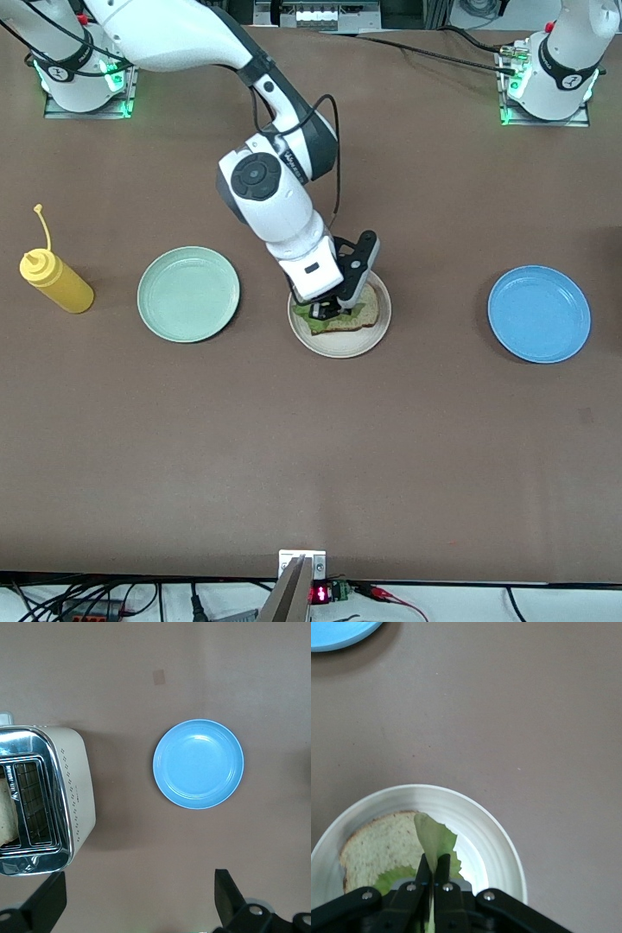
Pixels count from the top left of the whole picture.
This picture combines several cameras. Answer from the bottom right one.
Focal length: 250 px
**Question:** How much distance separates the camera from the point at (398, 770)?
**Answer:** Roughly 275 mm from the viewpoint.

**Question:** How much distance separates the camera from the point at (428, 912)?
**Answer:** Roughly 125 mm from the viewpoint.

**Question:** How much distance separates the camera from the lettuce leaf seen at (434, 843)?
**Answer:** Roughly 155 mm from the viewpoint.

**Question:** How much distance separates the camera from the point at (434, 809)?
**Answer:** Roughly 252 mm from the viewpoint.

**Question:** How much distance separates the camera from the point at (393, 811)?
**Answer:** Roughly 245 mm from the viewpoint.

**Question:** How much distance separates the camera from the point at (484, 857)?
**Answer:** Roughly 245 mm from the viewpoint.

